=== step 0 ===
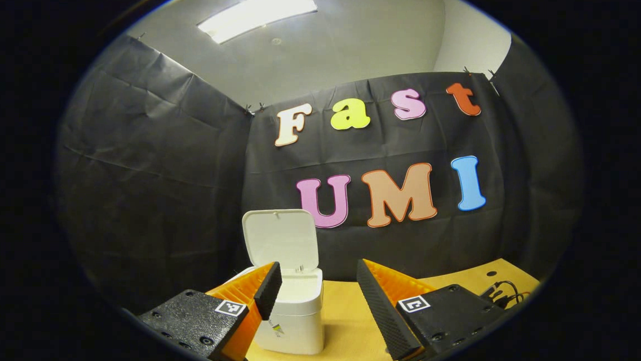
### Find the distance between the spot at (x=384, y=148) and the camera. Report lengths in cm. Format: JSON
{"result_cm": 86.3}

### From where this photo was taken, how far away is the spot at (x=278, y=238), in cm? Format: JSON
{"result_cm": 44.1}

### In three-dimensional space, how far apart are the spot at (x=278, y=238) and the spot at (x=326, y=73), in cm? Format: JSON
{"result_cm": 225.4}

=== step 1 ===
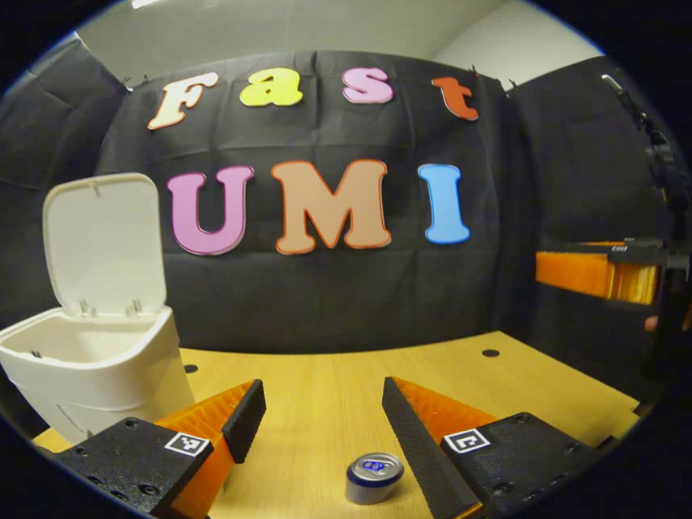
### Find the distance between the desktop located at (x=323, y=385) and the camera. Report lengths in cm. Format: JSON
{"result_cm": 52.9}

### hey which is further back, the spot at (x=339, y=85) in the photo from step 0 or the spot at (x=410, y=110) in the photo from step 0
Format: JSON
{"result": "spot at (x=339, y=85) in the photo from step 0"}

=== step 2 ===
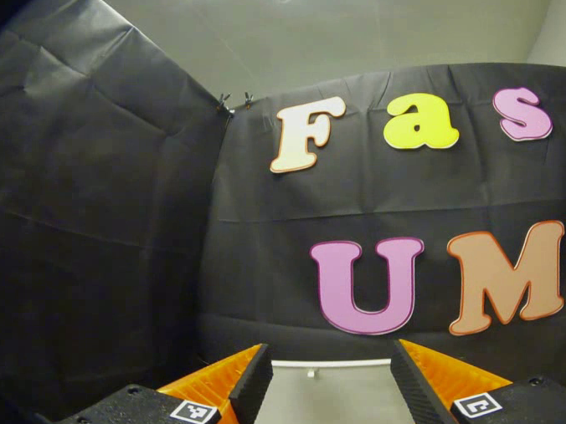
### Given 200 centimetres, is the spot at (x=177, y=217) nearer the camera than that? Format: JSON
{"result": true}

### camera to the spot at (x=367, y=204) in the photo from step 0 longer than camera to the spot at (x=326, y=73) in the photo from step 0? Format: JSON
{"result": false}

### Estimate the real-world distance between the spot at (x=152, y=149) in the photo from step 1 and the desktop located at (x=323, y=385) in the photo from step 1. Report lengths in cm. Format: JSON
{"result_cm": 107.3}

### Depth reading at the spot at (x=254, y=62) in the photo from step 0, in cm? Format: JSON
{"result_cm": 157.0}

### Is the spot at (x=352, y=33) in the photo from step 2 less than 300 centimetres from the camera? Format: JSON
{"result": true}

